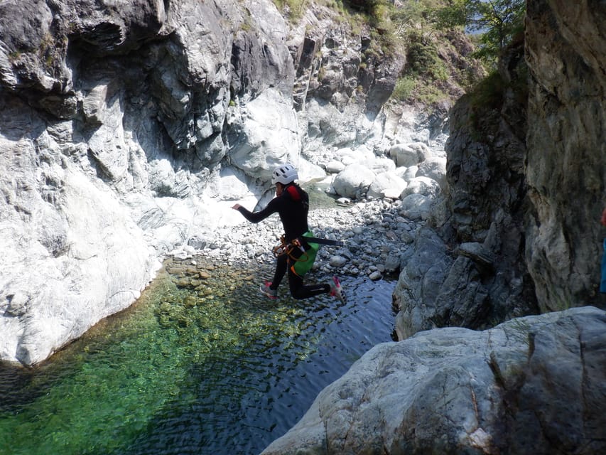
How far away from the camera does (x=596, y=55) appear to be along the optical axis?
5652 millimetres

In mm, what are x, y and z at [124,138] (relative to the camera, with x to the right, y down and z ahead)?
(-5980, -2966, 15125)

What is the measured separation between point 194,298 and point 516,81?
34.5 ft

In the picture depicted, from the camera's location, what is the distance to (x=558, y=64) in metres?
7.05

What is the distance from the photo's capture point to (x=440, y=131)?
44.1m

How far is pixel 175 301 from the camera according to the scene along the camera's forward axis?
13266mm

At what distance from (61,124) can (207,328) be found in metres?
6.83

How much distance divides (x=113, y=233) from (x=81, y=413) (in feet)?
19.1

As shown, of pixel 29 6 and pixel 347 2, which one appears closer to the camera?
pixel 29 6

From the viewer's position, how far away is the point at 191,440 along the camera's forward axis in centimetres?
827

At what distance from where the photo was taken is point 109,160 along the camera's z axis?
14.0 m

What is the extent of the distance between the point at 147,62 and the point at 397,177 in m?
17.8

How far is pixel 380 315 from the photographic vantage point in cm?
1369

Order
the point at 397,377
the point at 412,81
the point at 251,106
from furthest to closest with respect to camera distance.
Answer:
the point at 412,81
the point at 251,106
the point at 397,377

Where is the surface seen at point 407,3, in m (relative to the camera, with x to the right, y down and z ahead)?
(9.96, -21.37, 43.00)

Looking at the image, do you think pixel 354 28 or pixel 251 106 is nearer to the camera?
pixel 251 106

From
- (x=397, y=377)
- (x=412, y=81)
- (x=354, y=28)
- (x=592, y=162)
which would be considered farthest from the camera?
(x=412, y=81)

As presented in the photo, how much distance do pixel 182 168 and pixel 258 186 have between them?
5238mm

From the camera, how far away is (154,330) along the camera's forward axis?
11.7m

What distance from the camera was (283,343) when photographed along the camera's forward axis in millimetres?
11508

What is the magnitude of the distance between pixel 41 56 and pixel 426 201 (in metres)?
18.7

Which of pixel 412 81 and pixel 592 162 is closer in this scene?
pixel 592 162

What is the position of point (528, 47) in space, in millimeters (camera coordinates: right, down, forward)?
(3970, -3165, 7926)
